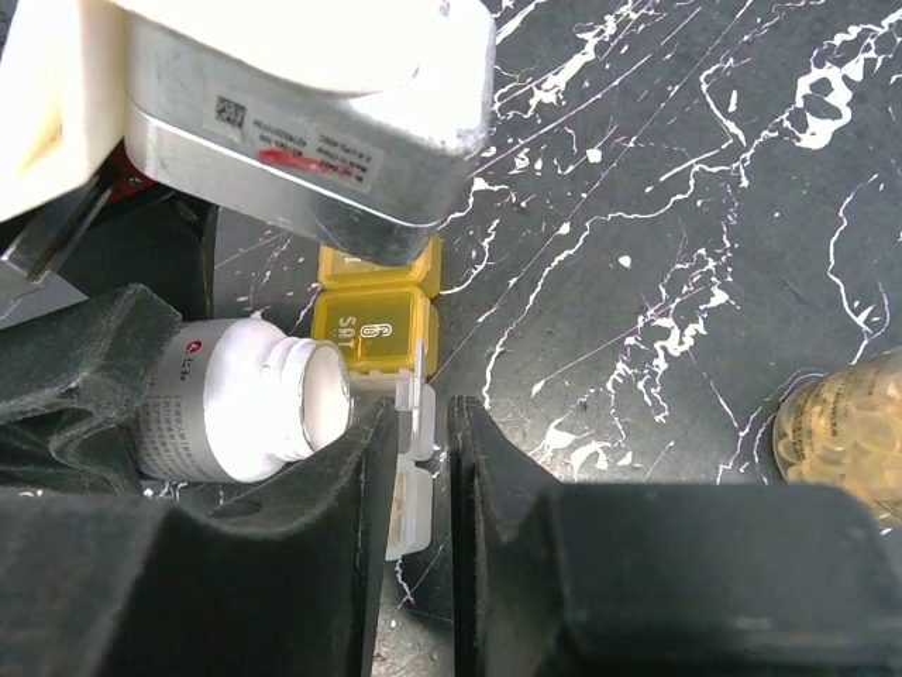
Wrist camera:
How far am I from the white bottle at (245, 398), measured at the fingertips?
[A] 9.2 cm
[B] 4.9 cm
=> B
